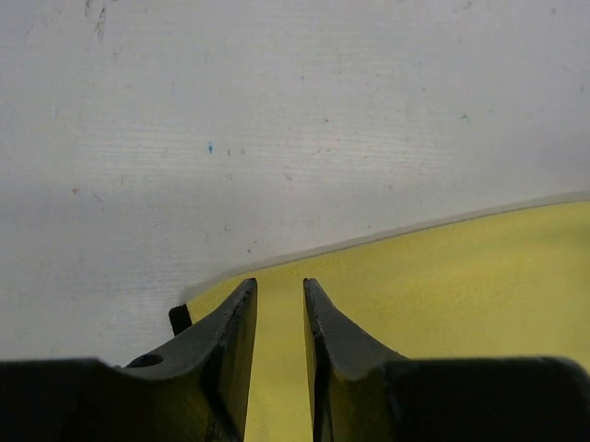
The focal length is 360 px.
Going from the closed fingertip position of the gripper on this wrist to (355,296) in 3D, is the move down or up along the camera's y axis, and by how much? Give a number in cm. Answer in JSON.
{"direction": "down", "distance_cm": 2.2}

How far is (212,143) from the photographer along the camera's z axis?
206mm

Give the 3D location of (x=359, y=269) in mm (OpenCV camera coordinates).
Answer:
(37, 29, 227)

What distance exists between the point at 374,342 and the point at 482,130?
198 mm

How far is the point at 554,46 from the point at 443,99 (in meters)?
0.09

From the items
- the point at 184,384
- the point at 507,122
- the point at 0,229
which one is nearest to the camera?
the point at 184,384

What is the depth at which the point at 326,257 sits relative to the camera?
223mm

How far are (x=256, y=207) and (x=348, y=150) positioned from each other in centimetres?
6.5

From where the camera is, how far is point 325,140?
21.5cm

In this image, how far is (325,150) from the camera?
0.22m

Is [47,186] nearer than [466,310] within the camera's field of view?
Yes

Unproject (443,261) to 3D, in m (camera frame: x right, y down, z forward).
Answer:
(0.094, 0.025, 0.235)

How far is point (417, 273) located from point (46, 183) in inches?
8.87

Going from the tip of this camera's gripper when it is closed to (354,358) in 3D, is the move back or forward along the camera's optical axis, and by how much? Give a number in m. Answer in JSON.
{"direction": "back", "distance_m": 0.077}

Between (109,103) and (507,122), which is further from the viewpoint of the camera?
(507,122)

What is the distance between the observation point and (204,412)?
0.06 meters

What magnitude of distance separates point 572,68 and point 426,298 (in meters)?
0.18

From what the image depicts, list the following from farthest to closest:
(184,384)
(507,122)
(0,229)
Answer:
(507,122)
(0,229)
(184,384)

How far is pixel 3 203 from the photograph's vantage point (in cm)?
19.3

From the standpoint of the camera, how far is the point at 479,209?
236 millimetres

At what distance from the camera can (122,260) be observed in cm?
20.5

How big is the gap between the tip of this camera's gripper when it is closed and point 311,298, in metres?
0.03

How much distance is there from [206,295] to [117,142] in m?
0.10

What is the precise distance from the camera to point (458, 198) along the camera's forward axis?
0.23 m

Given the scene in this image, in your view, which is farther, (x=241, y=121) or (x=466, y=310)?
(x=466, y=310)

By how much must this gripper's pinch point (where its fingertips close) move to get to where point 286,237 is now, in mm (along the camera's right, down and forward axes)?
(-1, -16, 70)

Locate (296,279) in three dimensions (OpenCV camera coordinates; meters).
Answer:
(-0.003, 0.034, 0.221)
